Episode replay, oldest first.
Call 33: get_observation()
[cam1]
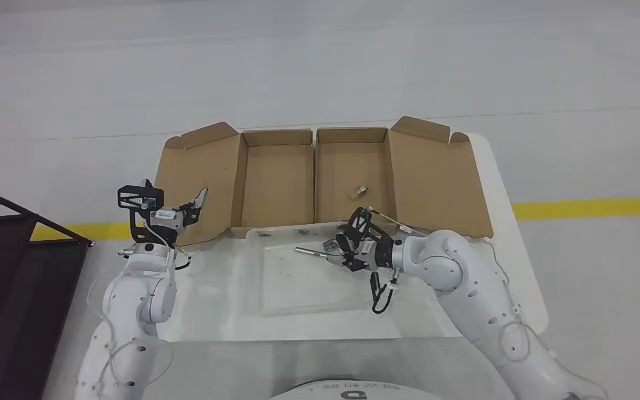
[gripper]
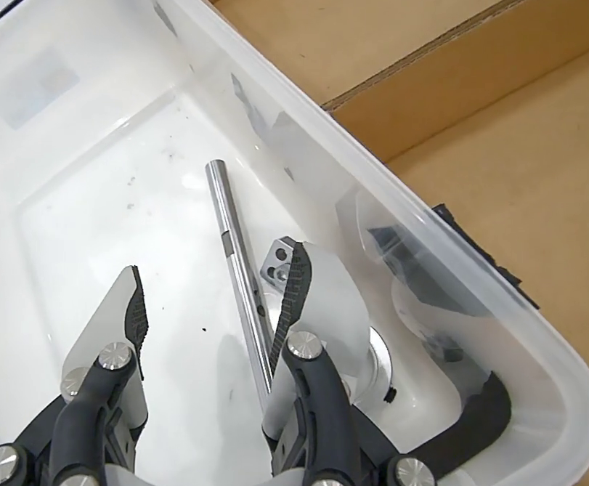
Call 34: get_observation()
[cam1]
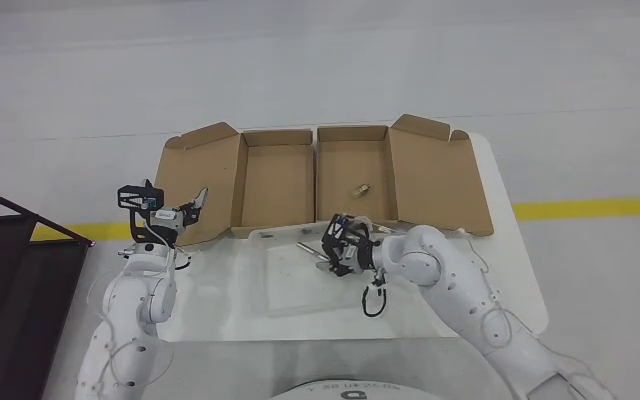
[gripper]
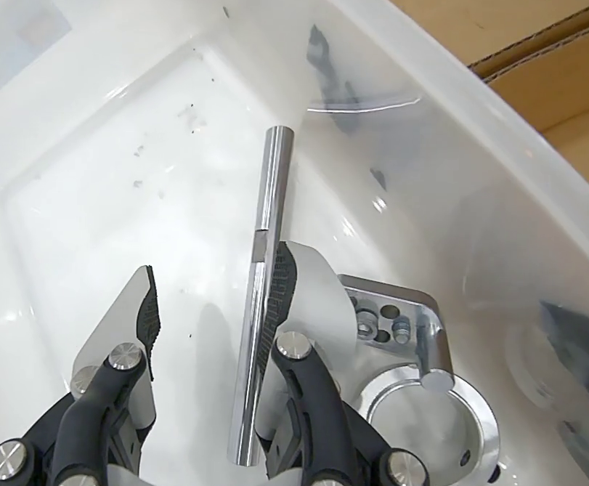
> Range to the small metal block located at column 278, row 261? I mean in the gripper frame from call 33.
19.5 centimetres
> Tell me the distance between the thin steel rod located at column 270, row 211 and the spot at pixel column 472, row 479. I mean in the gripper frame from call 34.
13.2 centimetres
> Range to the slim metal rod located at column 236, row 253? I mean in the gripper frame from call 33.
20.4 centimetres
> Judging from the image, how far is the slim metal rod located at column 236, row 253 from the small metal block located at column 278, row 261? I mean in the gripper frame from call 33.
2.7 centimetres
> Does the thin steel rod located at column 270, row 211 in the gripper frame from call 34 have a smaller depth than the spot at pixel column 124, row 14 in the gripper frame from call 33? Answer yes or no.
yes
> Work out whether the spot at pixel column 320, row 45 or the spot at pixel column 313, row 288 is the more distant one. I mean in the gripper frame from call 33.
the spot at pixel column 320, row 45
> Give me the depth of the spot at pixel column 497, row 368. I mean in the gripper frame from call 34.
14.5 centimetres
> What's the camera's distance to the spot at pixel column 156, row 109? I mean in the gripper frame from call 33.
26.1 centimetres
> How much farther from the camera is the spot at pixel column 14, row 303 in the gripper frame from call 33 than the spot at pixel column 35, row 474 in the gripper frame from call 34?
15.3 centimetres
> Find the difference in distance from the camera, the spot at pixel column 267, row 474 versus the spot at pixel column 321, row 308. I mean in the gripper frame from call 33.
6.0 centimetres
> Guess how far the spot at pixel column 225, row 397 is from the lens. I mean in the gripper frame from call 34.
15.3 centimetres
